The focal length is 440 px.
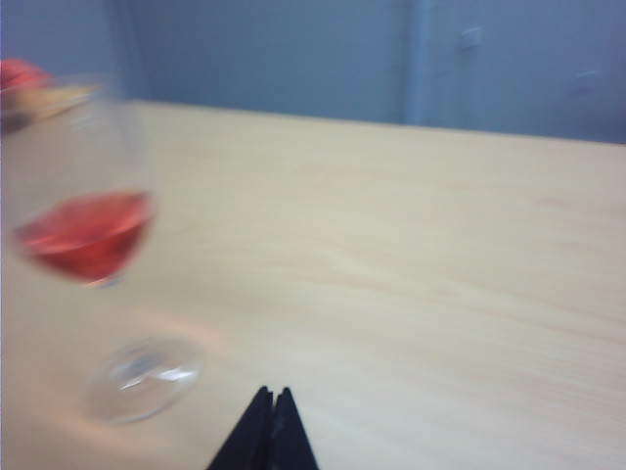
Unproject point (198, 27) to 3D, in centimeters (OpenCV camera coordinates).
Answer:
(-57.5, -98.0, 213.3)

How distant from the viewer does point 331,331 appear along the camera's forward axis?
1.150 feet

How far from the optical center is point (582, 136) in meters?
1.646

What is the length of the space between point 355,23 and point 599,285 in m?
1.710

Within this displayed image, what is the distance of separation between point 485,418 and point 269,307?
18.6cm

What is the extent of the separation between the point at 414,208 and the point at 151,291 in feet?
0.957

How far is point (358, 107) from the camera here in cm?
200.4

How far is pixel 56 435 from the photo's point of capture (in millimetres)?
290

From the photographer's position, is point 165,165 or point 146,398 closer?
point 146,398

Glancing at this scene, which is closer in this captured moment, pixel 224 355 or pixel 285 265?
pixel 224 355

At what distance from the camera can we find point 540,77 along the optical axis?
1637mm

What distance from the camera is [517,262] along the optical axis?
0.406 m

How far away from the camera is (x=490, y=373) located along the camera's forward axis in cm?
30.5

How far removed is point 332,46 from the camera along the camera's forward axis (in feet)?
6.253

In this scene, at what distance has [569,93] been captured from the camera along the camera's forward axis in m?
1.608

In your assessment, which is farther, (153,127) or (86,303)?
(153,127)

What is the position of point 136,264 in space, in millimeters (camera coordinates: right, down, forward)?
(-185, 32, 453)

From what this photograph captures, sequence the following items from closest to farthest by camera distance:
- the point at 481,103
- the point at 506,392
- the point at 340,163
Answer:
the point at 506,392, the point at 340,163, the point at 481,103

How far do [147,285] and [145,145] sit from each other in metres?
0.412

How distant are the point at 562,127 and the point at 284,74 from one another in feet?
3.911

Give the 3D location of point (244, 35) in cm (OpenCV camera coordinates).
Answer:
(-34.3, -90.8, 205.2)

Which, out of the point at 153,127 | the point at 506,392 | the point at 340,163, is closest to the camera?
the point at 506,392

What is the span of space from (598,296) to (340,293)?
0.208m
